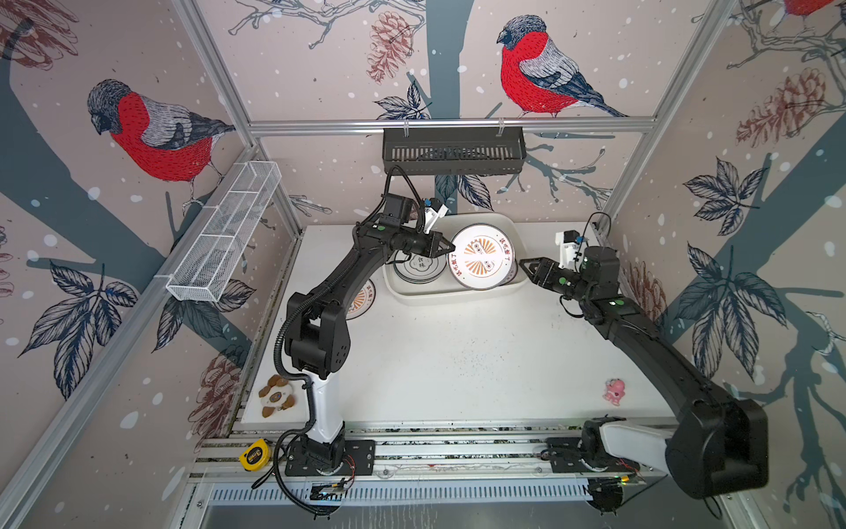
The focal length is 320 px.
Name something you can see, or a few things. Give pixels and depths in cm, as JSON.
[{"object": "white wire mesh basket", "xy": [203, 273], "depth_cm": 71.6}, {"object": "brown small object", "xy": [276, 395], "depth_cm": 81.6}, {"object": "pink small toy figure", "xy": [615, 387], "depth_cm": 83.3}, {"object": "black hanging wire shelf", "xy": [432, 150], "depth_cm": 108.0}, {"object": "small circuit board", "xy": [328, 493], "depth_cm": 72.8}, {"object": "yellow tape measure", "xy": [255, 456], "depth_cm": 73.6}]
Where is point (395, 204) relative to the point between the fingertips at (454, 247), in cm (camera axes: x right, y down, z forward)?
-13.9, -9.3, -14.3
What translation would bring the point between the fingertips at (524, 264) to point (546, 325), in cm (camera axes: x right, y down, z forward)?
10.9, 18.8, 15.0
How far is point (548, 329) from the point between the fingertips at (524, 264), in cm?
27.1
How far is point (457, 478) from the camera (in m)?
0.72
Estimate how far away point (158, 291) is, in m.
0.62
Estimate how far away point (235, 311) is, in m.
0.91
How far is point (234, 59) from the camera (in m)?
0.82
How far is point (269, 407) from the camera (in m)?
0.81
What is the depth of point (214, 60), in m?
0.80
